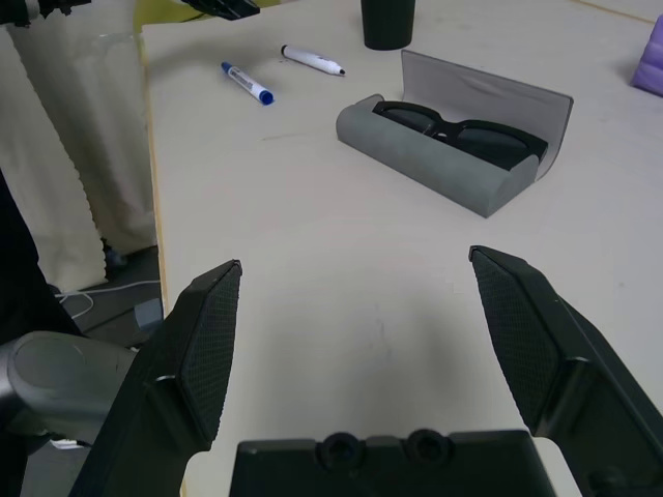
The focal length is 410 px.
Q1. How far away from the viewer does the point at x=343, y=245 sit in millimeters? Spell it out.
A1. two hundred sixty-eight millimetres

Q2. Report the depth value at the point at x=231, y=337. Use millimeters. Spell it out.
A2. one hundred fourteen millimetres

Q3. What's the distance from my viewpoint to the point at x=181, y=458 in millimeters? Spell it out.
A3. eighty-eight millimetres

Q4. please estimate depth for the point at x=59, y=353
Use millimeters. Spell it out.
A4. three hundred seventy-nine millimetres

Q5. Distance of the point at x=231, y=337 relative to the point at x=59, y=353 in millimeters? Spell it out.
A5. three hundred fifty-five millimetres

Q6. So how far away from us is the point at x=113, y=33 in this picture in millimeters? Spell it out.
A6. nine hundred fifty-six millimetres

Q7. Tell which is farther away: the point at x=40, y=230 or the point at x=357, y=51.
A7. the point at x=40, y=230

